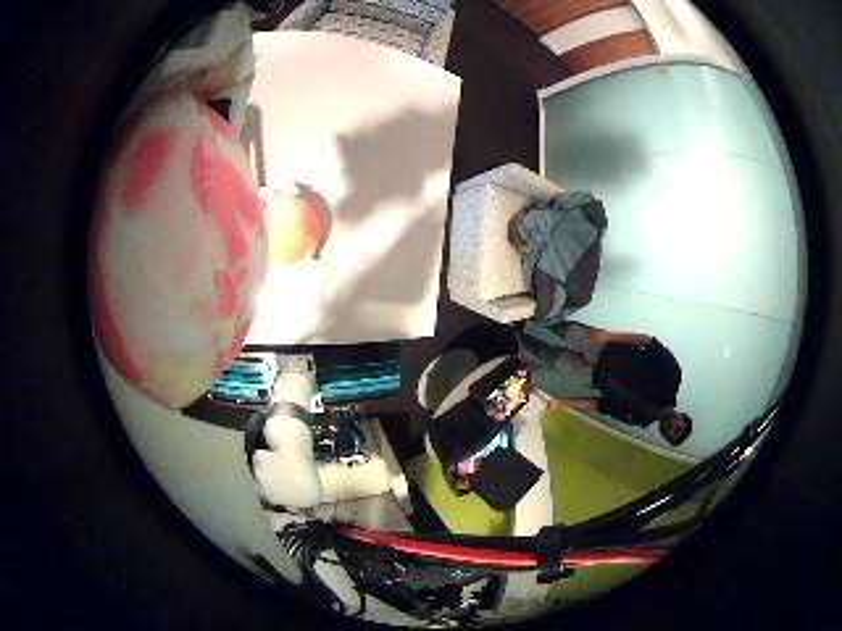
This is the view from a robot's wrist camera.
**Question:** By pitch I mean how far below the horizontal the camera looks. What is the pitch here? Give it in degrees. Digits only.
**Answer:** 59

